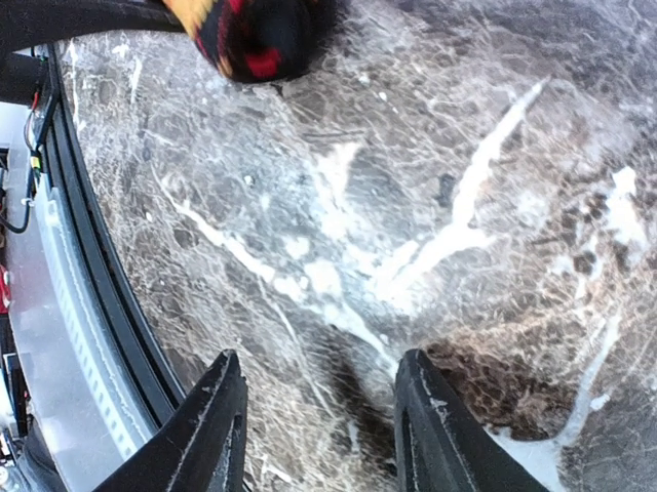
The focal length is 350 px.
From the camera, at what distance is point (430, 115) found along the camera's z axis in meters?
0.086

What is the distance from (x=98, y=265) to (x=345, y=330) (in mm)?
181

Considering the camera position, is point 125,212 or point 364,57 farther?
point 125,212

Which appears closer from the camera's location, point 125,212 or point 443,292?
point 443,292

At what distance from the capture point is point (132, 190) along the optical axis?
0.557 feet

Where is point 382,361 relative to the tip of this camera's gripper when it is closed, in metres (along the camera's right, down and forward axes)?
(0.017, 0.003, 0.015)

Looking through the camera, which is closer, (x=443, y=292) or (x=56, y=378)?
(x=443, y=292)

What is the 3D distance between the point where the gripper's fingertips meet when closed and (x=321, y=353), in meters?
0.027

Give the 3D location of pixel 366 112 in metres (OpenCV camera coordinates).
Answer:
(0.014, -0.039, 0.096)

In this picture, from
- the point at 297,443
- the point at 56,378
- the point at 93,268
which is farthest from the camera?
the point at 56,378

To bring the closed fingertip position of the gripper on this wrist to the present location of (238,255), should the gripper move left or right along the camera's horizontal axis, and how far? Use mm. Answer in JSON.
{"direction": "left", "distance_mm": 30}

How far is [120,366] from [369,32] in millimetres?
218

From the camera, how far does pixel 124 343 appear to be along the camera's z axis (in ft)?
0.598

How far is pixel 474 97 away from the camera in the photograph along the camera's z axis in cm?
7.9

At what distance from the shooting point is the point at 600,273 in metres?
0.064

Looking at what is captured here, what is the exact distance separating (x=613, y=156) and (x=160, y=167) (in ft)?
0.568

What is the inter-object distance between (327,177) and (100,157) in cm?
17.9

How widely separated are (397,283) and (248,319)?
5.8cm

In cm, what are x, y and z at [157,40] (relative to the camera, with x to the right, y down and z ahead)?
(-9.1, -11.7, 16.2)

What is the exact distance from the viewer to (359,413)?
0.328 feet

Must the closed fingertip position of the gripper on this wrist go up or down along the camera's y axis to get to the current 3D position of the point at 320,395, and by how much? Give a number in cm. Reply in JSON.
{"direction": "down", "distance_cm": 1.8}

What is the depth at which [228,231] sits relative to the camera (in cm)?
12.8

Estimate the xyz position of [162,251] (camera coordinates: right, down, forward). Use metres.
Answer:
(-0.073, 0.002, 0.154)

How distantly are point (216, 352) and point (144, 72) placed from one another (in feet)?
0.518

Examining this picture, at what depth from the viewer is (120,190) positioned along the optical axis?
0.179 m

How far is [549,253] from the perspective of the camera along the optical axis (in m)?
0.071

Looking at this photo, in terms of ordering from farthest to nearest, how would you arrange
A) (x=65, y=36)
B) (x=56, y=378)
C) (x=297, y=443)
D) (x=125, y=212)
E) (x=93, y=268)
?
(x=56, y=378), (x=93, y=268), (x=125, y=212), (x=297, y=443), (x=65, y=36)
